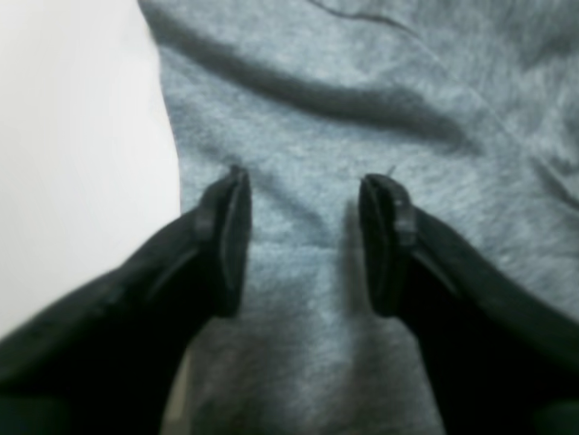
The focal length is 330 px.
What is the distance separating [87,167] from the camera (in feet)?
0.48

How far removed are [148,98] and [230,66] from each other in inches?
1.64

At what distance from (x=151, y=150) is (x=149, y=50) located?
0.143 feet

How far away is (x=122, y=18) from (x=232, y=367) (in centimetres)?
15.9

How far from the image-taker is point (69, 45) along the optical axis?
14.8 centimetres

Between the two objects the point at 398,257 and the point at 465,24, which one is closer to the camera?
the point at 398,257

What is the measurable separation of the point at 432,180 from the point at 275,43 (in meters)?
0.09

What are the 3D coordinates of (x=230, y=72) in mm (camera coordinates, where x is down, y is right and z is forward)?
(-57, -23, 132)

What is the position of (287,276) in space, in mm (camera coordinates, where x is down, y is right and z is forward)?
(26, -1, 143)

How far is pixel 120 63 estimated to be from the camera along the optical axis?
146 millimetres

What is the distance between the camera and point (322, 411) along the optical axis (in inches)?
5.58

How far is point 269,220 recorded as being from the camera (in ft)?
0.47

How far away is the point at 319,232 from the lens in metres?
0.14

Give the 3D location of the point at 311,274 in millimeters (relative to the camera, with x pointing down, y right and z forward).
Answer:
(25, 10, 143)

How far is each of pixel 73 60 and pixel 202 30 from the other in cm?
6.6

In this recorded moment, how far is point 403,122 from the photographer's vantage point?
13.0 centimetres

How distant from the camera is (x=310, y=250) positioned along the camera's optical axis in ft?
0.47

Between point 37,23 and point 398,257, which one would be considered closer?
point 398,257

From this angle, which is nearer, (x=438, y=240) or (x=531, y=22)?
(x=438, y=240)

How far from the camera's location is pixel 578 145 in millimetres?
132

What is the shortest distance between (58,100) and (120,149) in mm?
34
